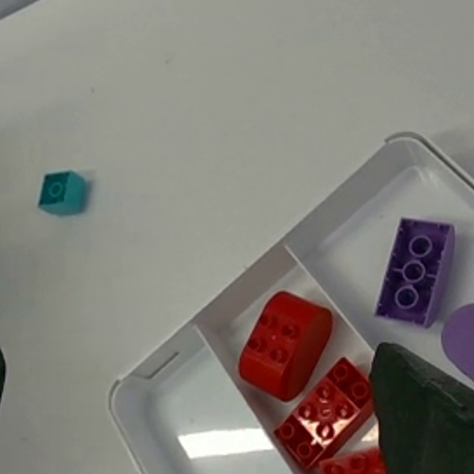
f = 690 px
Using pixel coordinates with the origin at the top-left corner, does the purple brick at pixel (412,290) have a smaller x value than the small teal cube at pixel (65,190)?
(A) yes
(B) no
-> B
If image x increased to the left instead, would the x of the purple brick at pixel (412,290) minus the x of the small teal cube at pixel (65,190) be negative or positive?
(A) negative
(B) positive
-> A
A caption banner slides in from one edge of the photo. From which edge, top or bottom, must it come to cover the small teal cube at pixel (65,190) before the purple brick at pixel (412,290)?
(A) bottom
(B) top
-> B
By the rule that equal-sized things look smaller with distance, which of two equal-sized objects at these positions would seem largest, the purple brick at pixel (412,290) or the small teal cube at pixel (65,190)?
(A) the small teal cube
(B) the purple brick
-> B
